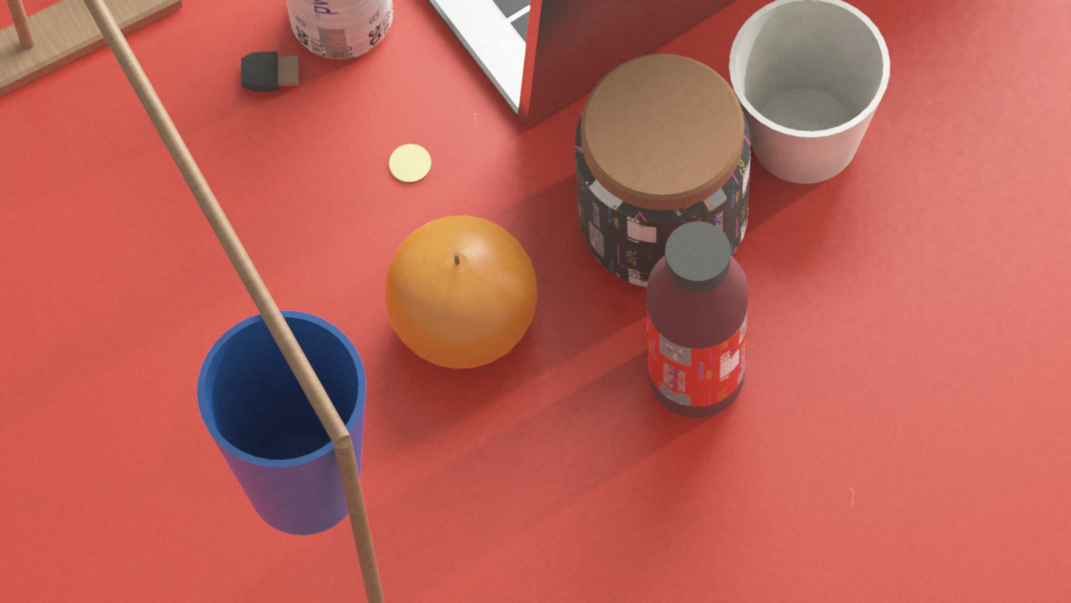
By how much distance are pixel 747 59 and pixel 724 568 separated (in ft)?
0.830

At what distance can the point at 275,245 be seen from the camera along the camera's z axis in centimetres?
195.4

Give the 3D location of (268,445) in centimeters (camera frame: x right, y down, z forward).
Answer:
(-11.3, 6.1, 164.6)

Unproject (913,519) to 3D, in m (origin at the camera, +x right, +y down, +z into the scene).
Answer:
(0.182, 0.105, 1.883)

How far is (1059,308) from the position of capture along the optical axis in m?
1.926

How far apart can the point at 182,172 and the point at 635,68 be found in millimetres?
360

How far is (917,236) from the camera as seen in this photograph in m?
1.944

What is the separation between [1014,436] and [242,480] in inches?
18.67

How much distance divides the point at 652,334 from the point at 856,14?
197 mm

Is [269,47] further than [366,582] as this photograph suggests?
Yes

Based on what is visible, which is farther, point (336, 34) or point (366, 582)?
point (336, 34)

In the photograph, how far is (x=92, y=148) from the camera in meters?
1.979

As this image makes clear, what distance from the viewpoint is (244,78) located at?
6.506 feet

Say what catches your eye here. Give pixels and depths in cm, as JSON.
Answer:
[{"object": "bottle", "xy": [697, 323], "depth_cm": 181.0}, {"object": "cup", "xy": [808, 85], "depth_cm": 197.3}]

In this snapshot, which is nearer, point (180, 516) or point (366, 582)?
point (366, 582)

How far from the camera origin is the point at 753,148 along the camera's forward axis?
1.966m

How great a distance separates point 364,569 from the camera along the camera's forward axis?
1650 millimetres

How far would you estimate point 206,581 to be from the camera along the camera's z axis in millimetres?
1882
